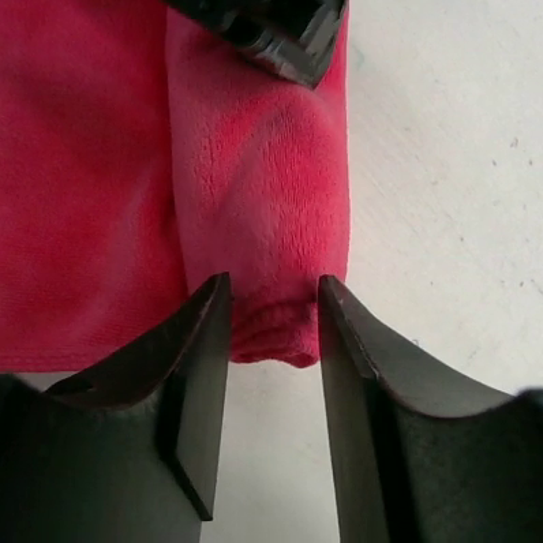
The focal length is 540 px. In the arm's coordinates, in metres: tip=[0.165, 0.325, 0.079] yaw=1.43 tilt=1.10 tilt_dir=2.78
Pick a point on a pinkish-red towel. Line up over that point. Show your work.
Pinkish-red towel: pixel (78, 157)
Spot straight below the gripper: (260, 290)
Error right in the picture ≈ -0.051 m
Error up in the picture ≈ 0.048 m
Picture right, in the arm's axes = (cos(yaw), sin(yaw)) = (cos(1.43), sin(1.43)) = (0.140, 0.990)
Picture up, in the arm's axes = (-sin(yaw), cos(yaw)) = (-0.990, 0.140)
Move = error right * picture right + error up * picture up = -0.051 * (0.140, 0.990) + 0.048 * (-0.990, 0.140) = (-0.055, -0.044) m
New position = tip + move = (0.165, 0.325) + (-0.055, -0.044) = (0.110, 0.281) m
Distance to move = sqrt((-0.055)^2 + (-0.044)^2) = 0.070 m
Lined up to begin with (within 0.02 m)? 0.070 >= 0.02, so no
